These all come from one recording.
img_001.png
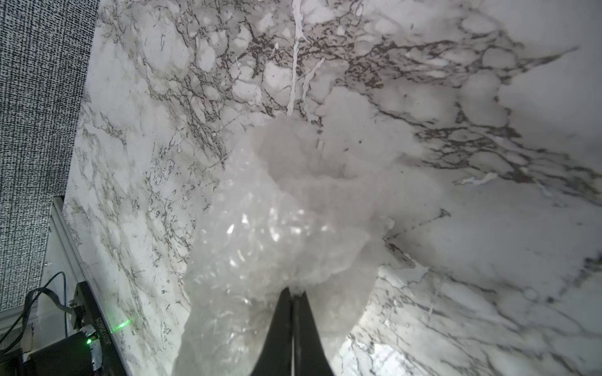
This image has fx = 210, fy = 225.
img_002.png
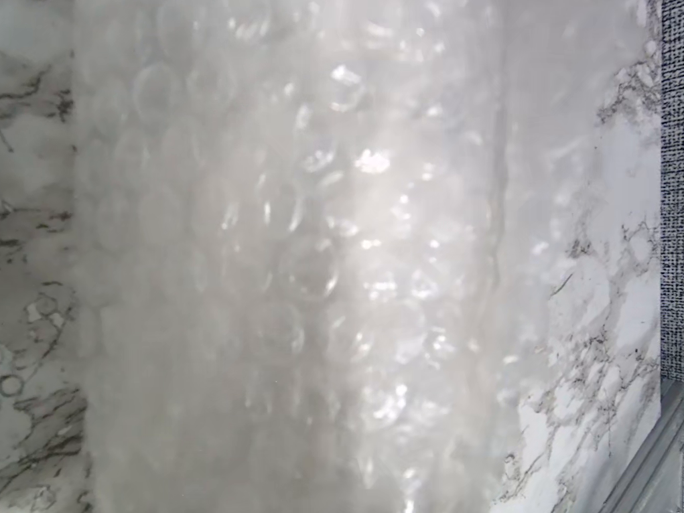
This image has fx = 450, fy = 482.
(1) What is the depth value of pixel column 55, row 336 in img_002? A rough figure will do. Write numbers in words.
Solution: ninety-nine millimetres
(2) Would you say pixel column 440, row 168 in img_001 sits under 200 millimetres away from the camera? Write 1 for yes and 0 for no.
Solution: 1
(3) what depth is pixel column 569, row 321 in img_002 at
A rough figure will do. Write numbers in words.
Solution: three hundred twenty-seven millimetres
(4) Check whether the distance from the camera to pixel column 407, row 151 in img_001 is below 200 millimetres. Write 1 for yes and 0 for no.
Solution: 1
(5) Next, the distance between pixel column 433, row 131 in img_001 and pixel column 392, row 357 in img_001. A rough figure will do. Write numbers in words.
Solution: one hundred seventeen millimetres
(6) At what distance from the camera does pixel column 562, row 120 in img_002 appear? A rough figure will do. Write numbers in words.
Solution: three hundred one millimetres
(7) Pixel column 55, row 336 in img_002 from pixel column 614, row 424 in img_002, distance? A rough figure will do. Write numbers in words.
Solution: four hundred forty millimetres
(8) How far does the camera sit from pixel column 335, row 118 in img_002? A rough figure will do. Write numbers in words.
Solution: sixty-five millimetres
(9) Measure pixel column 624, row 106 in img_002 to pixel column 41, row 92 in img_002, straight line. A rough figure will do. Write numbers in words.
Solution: three hundred eighty-eight millimetres
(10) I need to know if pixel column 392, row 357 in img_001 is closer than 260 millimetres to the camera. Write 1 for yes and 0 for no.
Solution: 1
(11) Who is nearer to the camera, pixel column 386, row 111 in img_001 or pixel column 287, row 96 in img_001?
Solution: pixel column 386, row 111 in img_001
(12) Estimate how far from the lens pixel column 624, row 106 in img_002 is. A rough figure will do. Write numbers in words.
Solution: three hundred seventy-five millimetres
